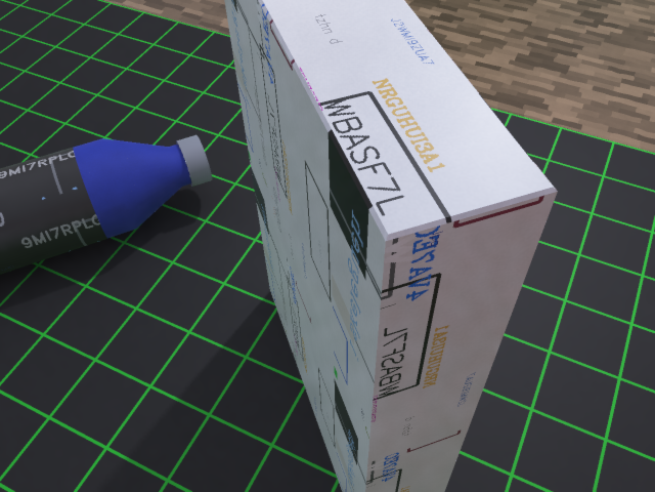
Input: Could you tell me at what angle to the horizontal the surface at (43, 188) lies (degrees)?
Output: 26
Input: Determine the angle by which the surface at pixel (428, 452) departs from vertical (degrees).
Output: 0
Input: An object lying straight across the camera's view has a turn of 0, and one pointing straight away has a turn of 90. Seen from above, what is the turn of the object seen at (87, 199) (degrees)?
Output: 25
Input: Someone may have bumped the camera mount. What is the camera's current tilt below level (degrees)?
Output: 51
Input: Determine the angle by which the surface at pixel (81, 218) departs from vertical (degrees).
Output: 18
